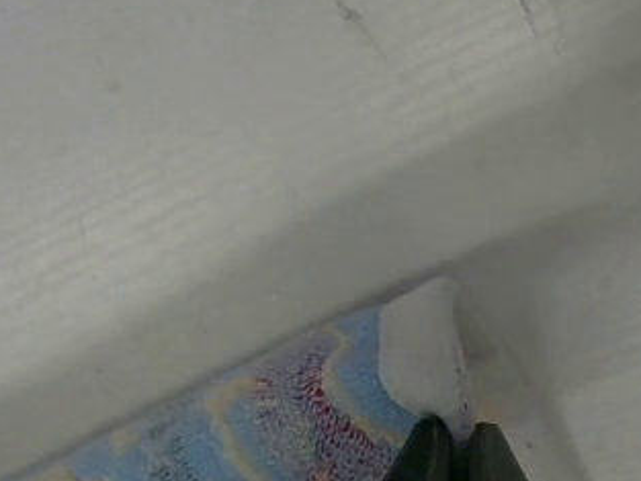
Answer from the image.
Estimate how far from the lens the spot at <285, 412> is. Roughly is fine. Answer: It's roughly 169 mm from the lens.
Estimate how far from the lens the spot at <218, 430> is. Roughly is fine. Answer: It's roughly 180 mm from the lens.
Estimate how far from the lens the spot at <621, 332> is. Roughly is fine. Answer: It's roughly 205 mm from the lens.
Estimate how far from the lens the spot at <7, 469> is. Roughly is fine. Answer: It's roughly 258 mm from the lens.
Estimate how far from the lens the spot at <353, 146> is. Roughly is fine. Answer: It's roughly 215 mm from the lens.
Estimate how far from the lens the spot at <171, 287> is. Roughly is fine. Answer: It's roughly 235 mm from the lens.
If I'm looking through this camera, how far away is the spot at <474, 463>? Roughly is fine. Answer: That's 116 mm.
Between the spot at <474, 463> and the spot at <7, 469>, what's the distance? Roughly is fine. Answer: 188 mm
